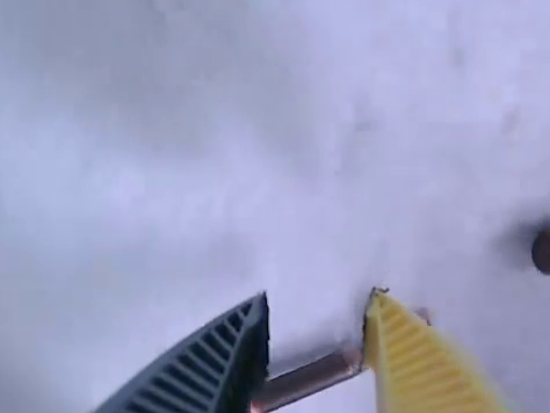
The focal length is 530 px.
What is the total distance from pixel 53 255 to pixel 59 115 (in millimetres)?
47

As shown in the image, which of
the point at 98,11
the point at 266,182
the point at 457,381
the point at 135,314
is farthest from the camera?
the point at 135,314

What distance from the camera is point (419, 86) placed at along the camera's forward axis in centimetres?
13.5

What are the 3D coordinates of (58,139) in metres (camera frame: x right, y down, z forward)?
(-0.060, -0.018, 0.146)

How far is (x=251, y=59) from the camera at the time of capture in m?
0.13

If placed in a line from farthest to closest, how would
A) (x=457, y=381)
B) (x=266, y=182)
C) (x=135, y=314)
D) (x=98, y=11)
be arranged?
(x=135, y=314), (x=266, y=182), (x=98, y=11), (x=457, y=381)

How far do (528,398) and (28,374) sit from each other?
0.18 m

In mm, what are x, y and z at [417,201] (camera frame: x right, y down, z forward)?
(41, -2, 152)

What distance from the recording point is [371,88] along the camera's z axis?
136 millimetres

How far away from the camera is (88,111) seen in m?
0.14

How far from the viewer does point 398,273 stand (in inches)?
6.50

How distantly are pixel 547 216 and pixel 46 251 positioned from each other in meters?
0.15

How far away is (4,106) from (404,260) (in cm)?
12.2

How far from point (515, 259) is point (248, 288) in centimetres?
8.3

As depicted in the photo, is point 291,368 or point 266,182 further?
point 291,368

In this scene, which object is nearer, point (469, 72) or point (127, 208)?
point (469, 72)

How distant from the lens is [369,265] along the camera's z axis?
0.16 meters

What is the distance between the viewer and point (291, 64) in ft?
0.44

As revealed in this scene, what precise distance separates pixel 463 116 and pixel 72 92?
0.10 meters

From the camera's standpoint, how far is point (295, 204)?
154 mm

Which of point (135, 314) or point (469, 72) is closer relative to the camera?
point (469, 72)

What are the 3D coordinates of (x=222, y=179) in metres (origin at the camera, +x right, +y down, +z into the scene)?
(-0.015, -0.008, 0.151)

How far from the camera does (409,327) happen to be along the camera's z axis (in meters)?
0.11
